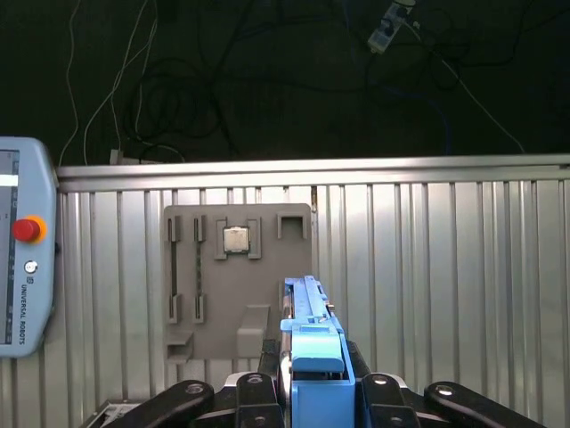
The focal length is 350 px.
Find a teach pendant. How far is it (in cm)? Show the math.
Position in the image: (22, 285)
Endpoints: (28, 137), (28, 354)
Size in pixels = 354 - 137 = 217 px
Real size ≈ 29.1 cm
Distance from the camera = focal length * real size / size in pixels = 350 * 29.1 / 217 = 46.9 cm
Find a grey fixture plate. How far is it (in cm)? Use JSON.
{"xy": [236, 285], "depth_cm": 49.4}
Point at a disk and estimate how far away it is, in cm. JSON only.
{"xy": [313, 343], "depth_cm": 12.2}
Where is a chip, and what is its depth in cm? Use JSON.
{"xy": [235, 239], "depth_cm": 48.4}
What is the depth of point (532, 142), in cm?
135.5
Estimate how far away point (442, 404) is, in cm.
9.9
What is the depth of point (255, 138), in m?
1.34
